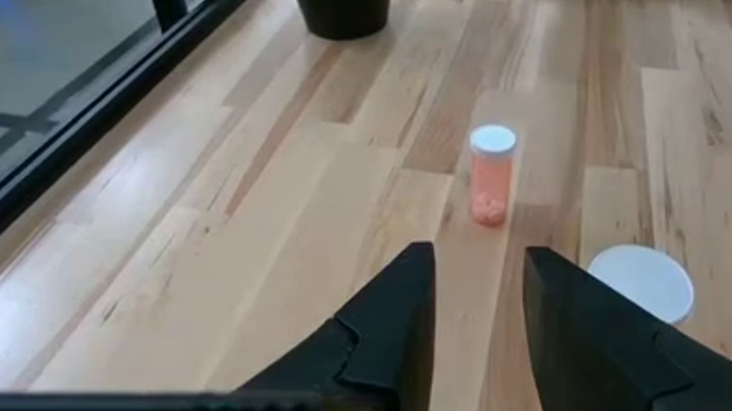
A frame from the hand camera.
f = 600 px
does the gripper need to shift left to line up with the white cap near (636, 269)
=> no
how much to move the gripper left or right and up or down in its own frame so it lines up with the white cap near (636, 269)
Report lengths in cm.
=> 7.9 centimeters right, then 7.5 centimeters down
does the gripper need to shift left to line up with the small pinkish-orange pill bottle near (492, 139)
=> no
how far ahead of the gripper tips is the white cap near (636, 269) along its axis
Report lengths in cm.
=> 13.9 centimeters
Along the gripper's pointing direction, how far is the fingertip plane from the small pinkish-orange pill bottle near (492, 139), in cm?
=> 23.6 centimeters
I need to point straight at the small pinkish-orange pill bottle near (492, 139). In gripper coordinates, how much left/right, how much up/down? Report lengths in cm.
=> 2.3 centimeters right, then 4.5 centimeters down
